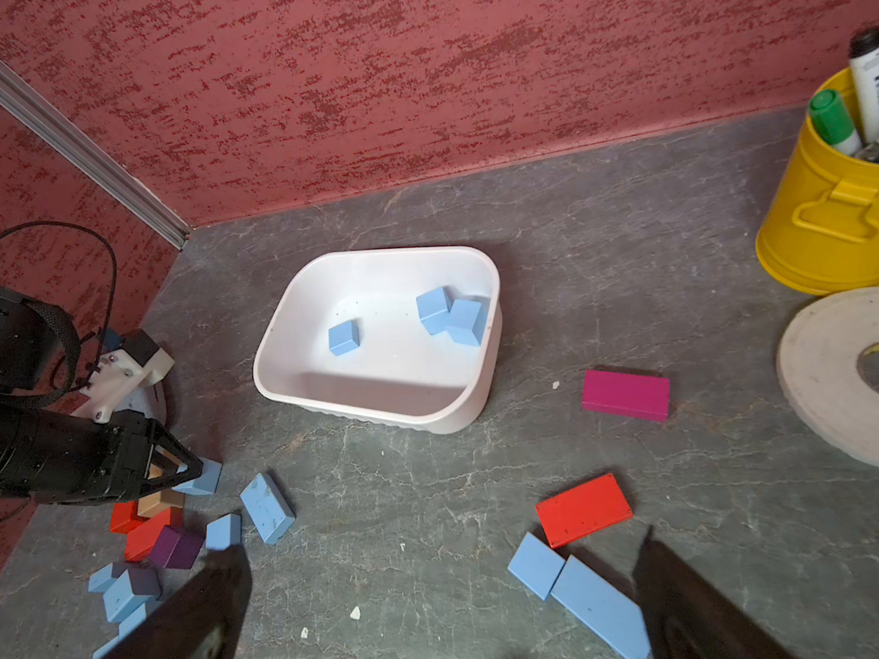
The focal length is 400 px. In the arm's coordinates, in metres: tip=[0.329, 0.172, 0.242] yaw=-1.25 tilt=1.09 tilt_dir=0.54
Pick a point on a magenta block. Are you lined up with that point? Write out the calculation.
Magenta block: pixel (630, 395)
Spot straight below the gripper: (563, 607)
Gap right in the image ≈ 0.073 m
Gap up in the image ≈ 0.130 m
Image right, in the arm's axes = (cos(yaw), sin(yaw)) = (cos(-1.25), sin(-1.25)) = (0.315, -0.949)
Image up, in the arm's axes = (-sin(yaw), cos(yaw)) = (0.949, 0.315)
Move = gap right × image right + gap up × image up = 0.073 × (0.315, -0.949) + 0.130 × (0.949, 0.315) = (0.146, -0.028) m
Goal = tip + move = (0.329, 0.172) + (0.146, -0.028) = (0.475, 0.144) m
Length of the move = √(0.146² + (-0.028)²) = 0.149 m
Lined up (within 0.02 m)? 0.149 ≥ 0.02, so no
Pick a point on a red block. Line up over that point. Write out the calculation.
Red block: pixel (587, 508)
Spot straight below the gripper: (563, 607)
Gap right in the image ≈ 0.026 m
Gap up in the image ≈ 0.057 m
Image right, in the arm's axes = (cos(yaw), sin(yaw)) = (cos(-1.25), sin(-1.25)) = (0.315, -0.949)
Image up, in the arm's axes = (-sin(yaw), cos(yaw)) = (0.949, 0.315)
Move = gap right × image right + gap up × image up = 0.026 × (0.315, -0.949) + 0.057 × (0.949, 0.315) = (0.062, -0.007) m
Goal = tip + move = (0.329, 0.172) + (0.062, -0.007) = (0.391, 0.165) m
Length of the move = √(0.062² + (-0.007)²) = 0.062 m
Already lined up (within 0.02 m)? 0.062 ≥ 0.02, so no
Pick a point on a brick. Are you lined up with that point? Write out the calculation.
Brick: pixel (583, 591)
Spot straight below the gripper: (563, 607)
Gap right in the image ≈ 0.015 m
Gap up in the image ≈ 0.009 m
Image right, in the arm's axes = (cos(yaw), sin(yaw)) = (cos(-1.25), sin(-1.25)) = (0.315, -0.949)
Image up, in the arm's axes = (-sin(yaw), cos(yaw)) = (0.949, 0.315)
Move = gap right × image right + gap up × image up = 0.015 × (0.315, -0.949) + 0.009 × (0.949, 0.315) = (0.013, -0.011) m
Goal = tip + move = (0.329, 0.172) + (0.013, -0.011) = (0.342, 0.161) m
Length of the move = √(0.013² + (-0.011)²) = 0.017 m
Lined up (within 0.02 m)? 0.017 < 0.02, so yes
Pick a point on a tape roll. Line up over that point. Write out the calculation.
Tape roll: pixel (858, 415)
Spot straight below the gripper: (563, 607)
Gap right in the image ≈ 0.200 m
Gap up in the image ≈ 0.097 m
Image right, in the arm's axes = (cos(yaw), sin(yaw)) = (cos(-1.25), sin(-1.25)) = (0.315, -0.949)
Image up, in the arm's axes = (-sin(yaw), cos(yaw)) = (0.949, 0.315)
Move = gap right × image right + gap up × image up = 0.200 × (0.315, -0.949) + 0.097 × (0.949, 0.315) = (0.155, -0.159) m
Goal = tip + move = (0.329, 0.172) + (0.155, -0.159) = (0.484, 0.013) m
Length of the move = √(0.155² + (-0.159)²) = 0.222 m
Already lined up (within 0.02 m)? 0.222 ≥ 0.02, so no
